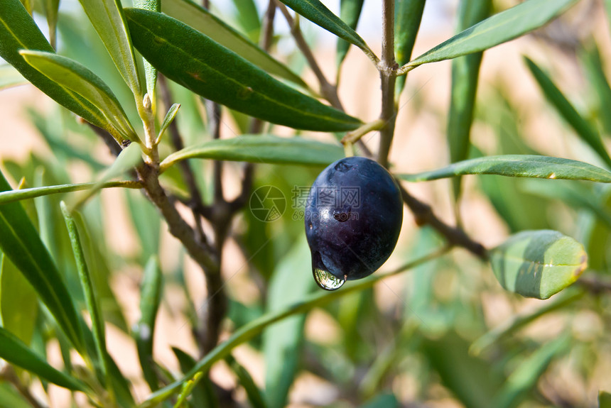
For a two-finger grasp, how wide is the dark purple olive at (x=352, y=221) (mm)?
Just about 16mm.
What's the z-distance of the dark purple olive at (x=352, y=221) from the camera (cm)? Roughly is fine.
Somewhere near 13cm.
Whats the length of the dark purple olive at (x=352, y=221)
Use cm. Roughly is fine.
Around 2cm, longest side.
